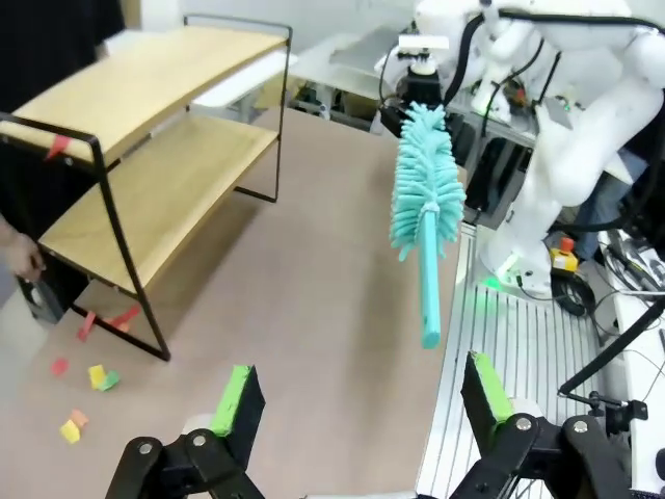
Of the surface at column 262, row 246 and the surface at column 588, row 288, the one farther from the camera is the surface at column 588, row 288.
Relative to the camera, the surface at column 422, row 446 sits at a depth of 0.482m.
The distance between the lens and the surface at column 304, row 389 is 0.515m.
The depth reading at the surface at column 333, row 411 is 0.499m.
